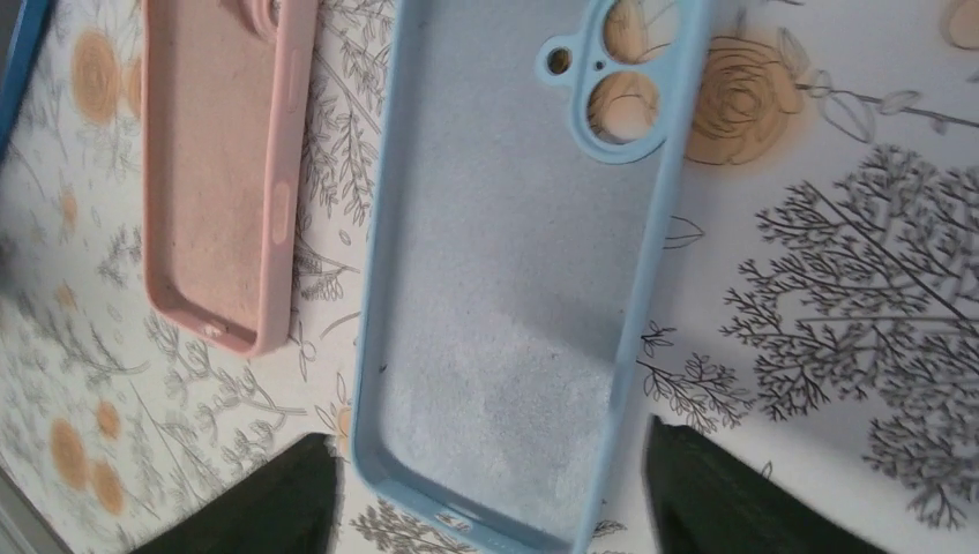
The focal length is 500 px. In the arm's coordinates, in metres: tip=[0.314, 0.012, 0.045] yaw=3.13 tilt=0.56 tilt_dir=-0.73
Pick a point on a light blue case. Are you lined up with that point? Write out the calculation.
Light blue case: pixel (521, 207)
Where the gripper would land: (567, 399)
Error right in the image: about -0.013 m
Error up in the image: about 0.051 m
Image right, in the arm's axes = (cos(yaw), sin(yaw)) = (cos(3.13), sin(3.13)) = (-1.000, 0.012)
Image up, in the arm's axes = (-sin(yaw), cos(yaw)) = (-0.012, -1.000)
Move = error right * image right + error up * image up = -0.013 * (-1.000, 0.012) + 0.051 * (-0.012, -1.000) = (0.012, -0.051) m
Goal = tip + move = (0.314, 0.012) + (0.012, -0.051) = (0.326, -0.039) m
Length of the move = sqrt(0.012^2 + (-0.051)^2) = 0.052 m
Lined up (within 0.02 m)? 0.052 >= 0.02, so no
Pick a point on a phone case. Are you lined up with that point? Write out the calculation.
Phone case: pixel (225, 66)
Where the gripper would land: (567, 399)
Error right in the image: about -0.125 m
Error up in the image: about 0.106 m
Image right, in the arm's axes = (cos(yaw), sin(yaw)) = (cos(3.13), sin(3.13)) = (-1.000, 0.012)
Image up, in the arm's axes = (-sin(yaw), cos(yaw)) = (-0.012, -1.000)
Move = error right * image right + error up * image up = -0.125 * (-1.000, 0.012) + 0.106 * (-0.012, -1.000) = (0.124, -0.107) m
Goal = tip + move = (0.314, 0.012) + (0.124, -0.107) = (0.438, -0.095) m
Length of the move = sqrt(0.124^2 + (-0.107)^2) = 0.164 m
Lined up (within 0.02 m)? 0.164 >= 0.02, so no
